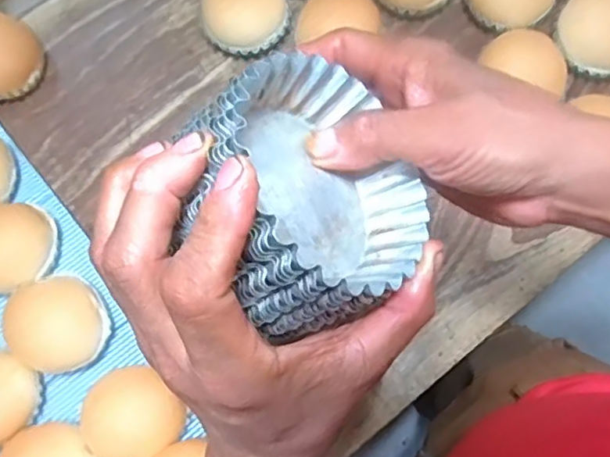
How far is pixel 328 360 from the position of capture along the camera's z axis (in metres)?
0.24

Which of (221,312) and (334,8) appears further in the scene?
(334,8)

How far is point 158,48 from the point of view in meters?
0.72

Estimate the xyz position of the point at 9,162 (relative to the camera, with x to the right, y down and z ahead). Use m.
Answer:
(-0.298, -0.065, 0.660)

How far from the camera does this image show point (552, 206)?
269mm

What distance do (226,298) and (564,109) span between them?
16.4 cm

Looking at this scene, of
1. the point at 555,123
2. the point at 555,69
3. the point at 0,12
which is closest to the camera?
the point at 555,123

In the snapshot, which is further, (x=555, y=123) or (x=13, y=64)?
(x=13, y=64)

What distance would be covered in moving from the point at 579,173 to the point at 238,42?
0.49 meters

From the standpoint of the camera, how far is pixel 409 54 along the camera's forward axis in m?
0.28

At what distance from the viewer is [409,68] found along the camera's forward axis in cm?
27.6

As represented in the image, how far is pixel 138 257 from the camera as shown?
0.21 m

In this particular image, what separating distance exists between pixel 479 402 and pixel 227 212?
46.5 cm

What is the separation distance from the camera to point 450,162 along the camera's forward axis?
24.9 cm

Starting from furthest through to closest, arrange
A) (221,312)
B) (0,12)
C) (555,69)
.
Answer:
(0,12), (555,69), (221,312)

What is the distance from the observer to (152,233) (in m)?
0.21

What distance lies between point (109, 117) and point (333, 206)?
49.2cm

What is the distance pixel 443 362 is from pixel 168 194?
45.2 centimetres

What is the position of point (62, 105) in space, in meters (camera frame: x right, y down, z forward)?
(-0.265, -0.133, 0.717)

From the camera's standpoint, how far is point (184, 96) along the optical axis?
0.71 meters

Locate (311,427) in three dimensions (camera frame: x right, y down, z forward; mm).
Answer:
(3, 82, 247)

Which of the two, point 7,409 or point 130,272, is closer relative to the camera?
point 130,272
